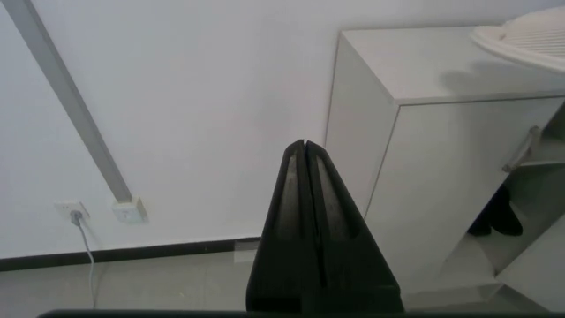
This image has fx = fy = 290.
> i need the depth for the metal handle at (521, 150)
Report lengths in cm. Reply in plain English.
As far as I can tell, the metal handle at (521, 150) is 43.5 centimetres from the camera.
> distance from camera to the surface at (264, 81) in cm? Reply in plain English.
The camera depth at the surface at (264, 81) is 60.2 centimetres.
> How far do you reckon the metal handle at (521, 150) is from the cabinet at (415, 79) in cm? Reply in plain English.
The metal handle at (521, 150) and the cabinet at (415, 79) are 21.3 centimetres apart.
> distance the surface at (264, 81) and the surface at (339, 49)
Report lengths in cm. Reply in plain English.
The surface at (264, 81) and the surface at (339, 49) are 16.1 centimetres apart.
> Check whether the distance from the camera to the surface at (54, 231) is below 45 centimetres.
No
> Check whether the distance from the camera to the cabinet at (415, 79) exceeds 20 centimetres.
Yes
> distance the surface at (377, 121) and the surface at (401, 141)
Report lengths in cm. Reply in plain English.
Straight-line distance, the surface at (377, 121) to the surface at (401, 141): 4.5 centimetres.
